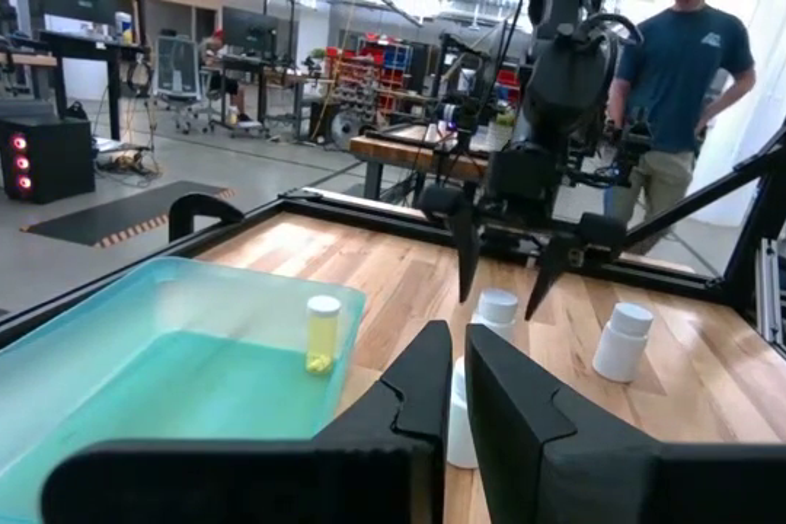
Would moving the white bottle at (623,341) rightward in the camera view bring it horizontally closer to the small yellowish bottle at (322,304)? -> No
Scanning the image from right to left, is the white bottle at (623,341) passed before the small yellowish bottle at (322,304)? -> Yes
